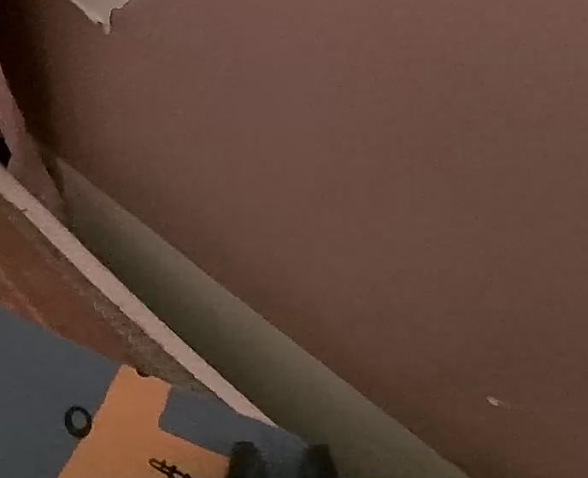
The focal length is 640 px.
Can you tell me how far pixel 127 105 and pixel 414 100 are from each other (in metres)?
0.12

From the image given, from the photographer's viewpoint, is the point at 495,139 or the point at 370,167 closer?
the point at 495,139

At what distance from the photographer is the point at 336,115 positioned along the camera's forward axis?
16.6 cm

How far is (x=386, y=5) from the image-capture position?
144 mm

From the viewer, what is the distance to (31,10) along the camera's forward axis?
252mm

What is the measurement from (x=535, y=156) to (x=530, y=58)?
0.02 metres

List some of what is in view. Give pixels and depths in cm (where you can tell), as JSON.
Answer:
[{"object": "pale skirting board", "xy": [274, 356]}, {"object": "pinkish wall", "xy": [531, 108], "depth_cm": 12.8}]

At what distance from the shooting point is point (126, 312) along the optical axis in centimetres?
21.4

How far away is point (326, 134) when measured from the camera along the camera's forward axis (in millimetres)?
170

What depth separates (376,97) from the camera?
0.16 metres

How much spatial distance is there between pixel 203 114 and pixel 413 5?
0.09m

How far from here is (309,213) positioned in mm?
184

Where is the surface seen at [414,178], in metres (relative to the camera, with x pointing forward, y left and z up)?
(0.156, -0.030, 0.015)

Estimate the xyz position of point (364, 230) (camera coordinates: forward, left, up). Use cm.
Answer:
(17.1, -1.9, 0.2)

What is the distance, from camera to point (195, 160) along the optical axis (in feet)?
0.69

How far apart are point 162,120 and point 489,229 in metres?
0.12

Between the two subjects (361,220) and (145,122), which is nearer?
(361,220)
